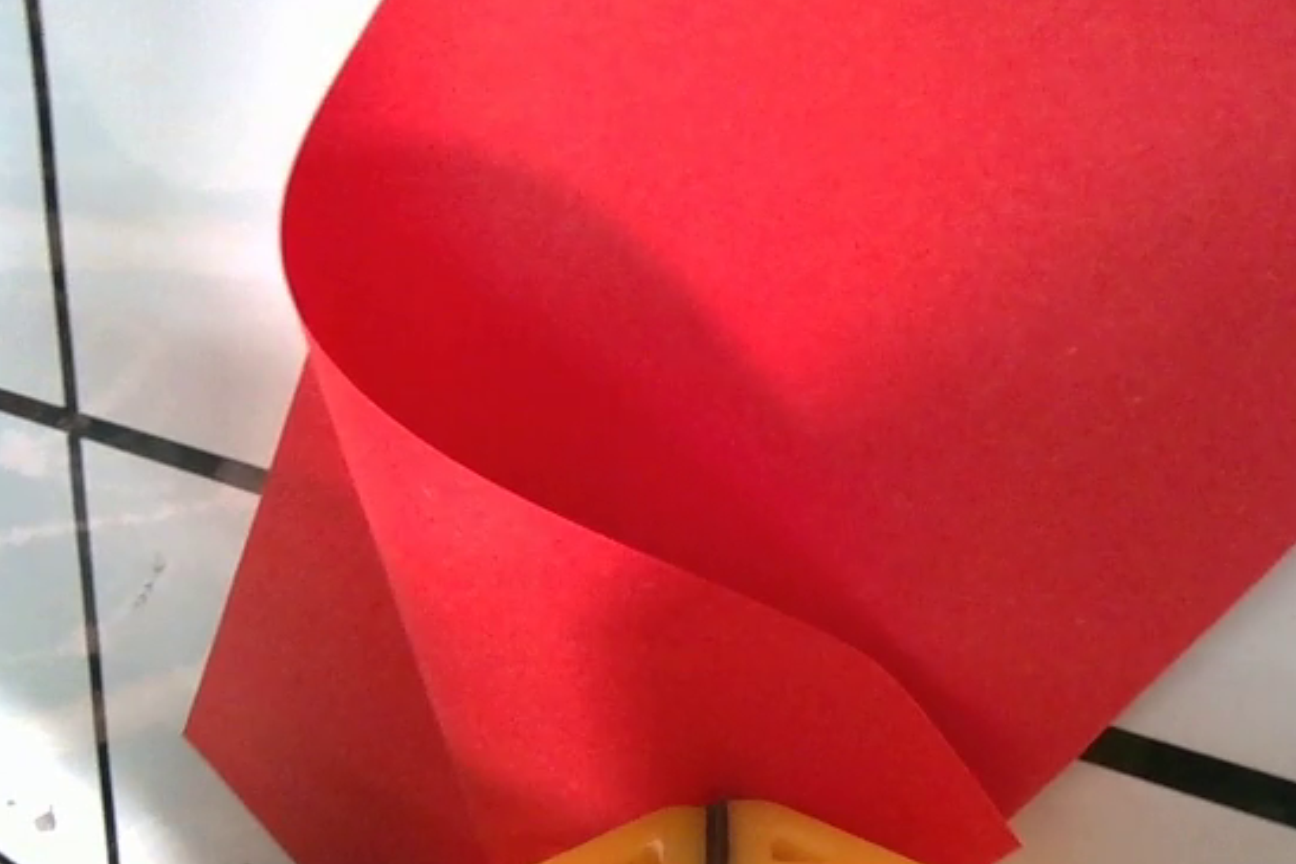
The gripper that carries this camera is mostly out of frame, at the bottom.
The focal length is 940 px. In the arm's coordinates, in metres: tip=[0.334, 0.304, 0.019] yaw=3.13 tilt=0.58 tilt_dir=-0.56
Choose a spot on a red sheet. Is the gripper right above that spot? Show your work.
Red sheet: pixel (811, 318)
Going straight down, the gripper lands at: (747, 828)
Offset right in the picture ≈ 0.008 m
Offset up in the picture ≈ 0.052 m
Picture right, in the arm's axes = (cos(yaw), sin(yaw)) = (cos(3.13), sin(3.13)) = (-1.000, 0.012)
Picture up, in the arm's axes = (-sin(yaw), cos(yaw)) = (-0.012, -1.000)
Move = offset right · picture right + offset up · picture up = 0.008 · (-1.000, 0.012) + 0.052 · (-0.012, -1.000) = (-0.009, -0.052) m
New position = tip + move = (0.334, 0.304) + (-0.009, -0.052) = (0.325, 0.252) m
Distance to move = √((-0.009)² + (-0.052)²) = 0.053 m
Lined up (within 0.02 m)? 0.053 ≥ 0.02, so no
